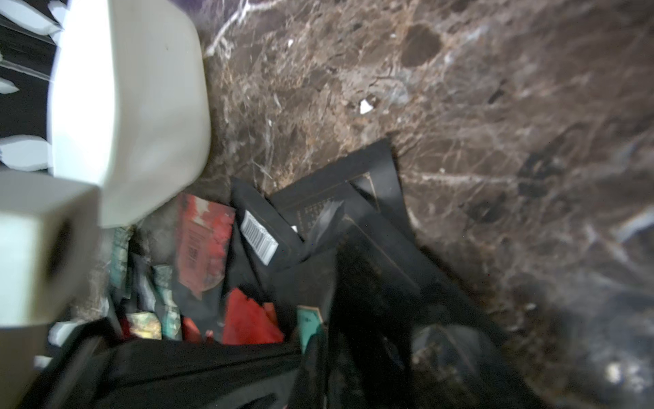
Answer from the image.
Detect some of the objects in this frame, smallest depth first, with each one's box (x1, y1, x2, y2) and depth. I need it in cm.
1. black packet: [314, 184, 506, 345]; 9.8 cm
2. black packet: [269, 139, 414, 241]; 10.5 cm
3. black packet: [269, 249, 337, 339]; 11.9 cm
4. black packet: [231, 177, 304, 293]; 13.8 cm
5. red packet: [222, 288, 284, 345]; 13.8 cm
6. red packet: [177, 194, 235, 300]; 16.9 cm

